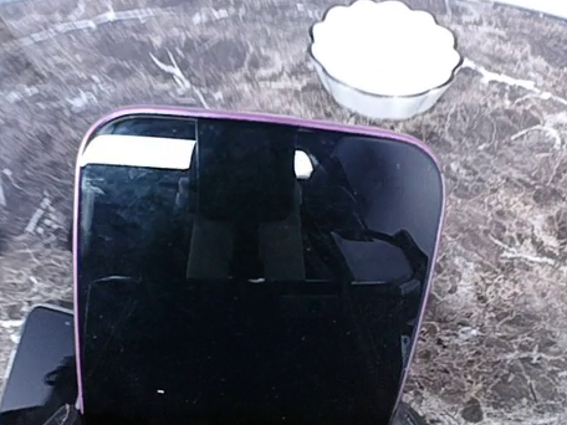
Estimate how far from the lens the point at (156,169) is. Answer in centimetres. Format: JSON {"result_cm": 7.5}
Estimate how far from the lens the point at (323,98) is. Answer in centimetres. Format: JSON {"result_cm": 38.7}
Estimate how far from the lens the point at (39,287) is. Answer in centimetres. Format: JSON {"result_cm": 31.5}
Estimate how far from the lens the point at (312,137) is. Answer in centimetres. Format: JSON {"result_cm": 7.9}
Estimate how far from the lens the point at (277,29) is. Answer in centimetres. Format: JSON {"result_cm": 44.3}
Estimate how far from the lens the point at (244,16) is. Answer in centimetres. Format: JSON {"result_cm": 46.0}
